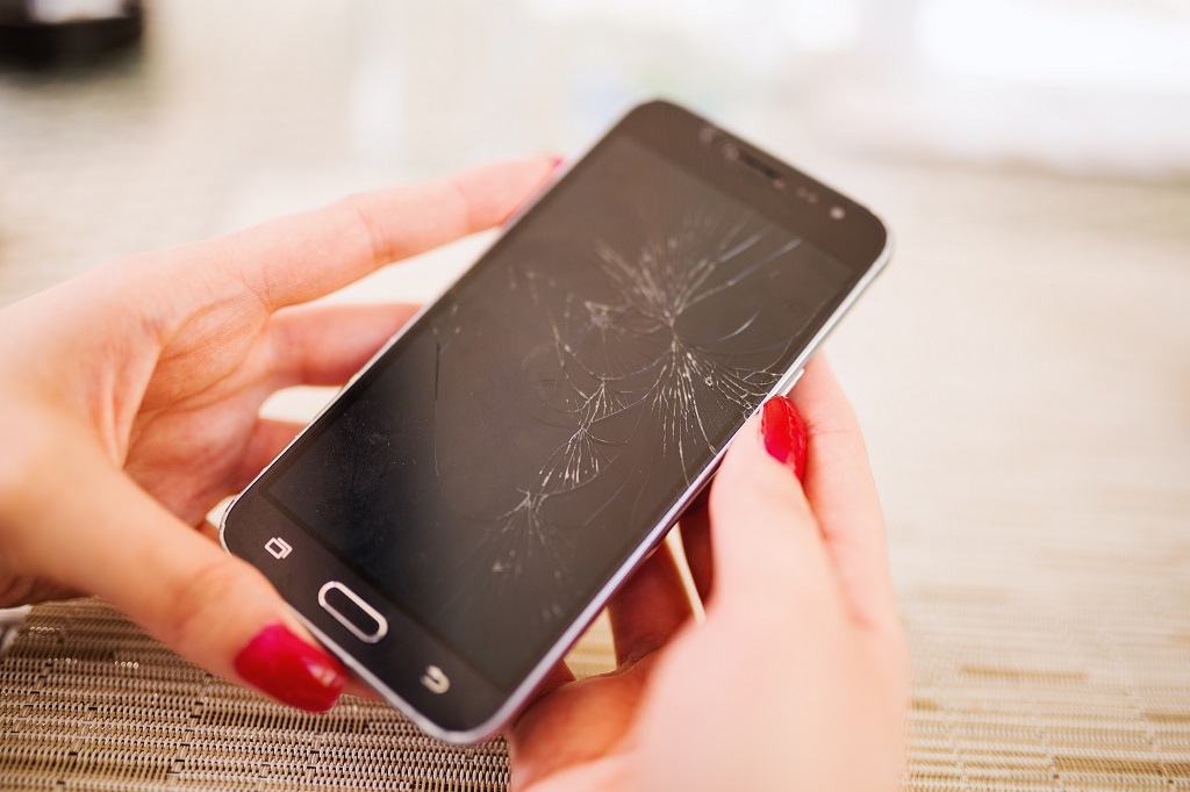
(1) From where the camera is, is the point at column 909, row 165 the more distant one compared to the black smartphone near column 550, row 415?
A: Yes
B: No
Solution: A
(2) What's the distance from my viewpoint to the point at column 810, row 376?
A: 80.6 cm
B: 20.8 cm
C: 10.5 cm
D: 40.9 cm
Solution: B
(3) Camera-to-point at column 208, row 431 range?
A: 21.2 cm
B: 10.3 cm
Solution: A
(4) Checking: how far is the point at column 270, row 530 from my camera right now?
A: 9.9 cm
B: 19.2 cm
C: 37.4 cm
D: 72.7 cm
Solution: B
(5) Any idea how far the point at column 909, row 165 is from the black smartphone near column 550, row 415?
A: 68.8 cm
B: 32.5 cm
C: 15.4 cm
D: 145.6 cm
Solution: C
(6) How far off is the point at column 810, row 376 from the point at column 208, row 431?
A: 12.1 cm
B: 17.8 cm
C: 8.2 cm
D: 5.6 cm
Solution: A
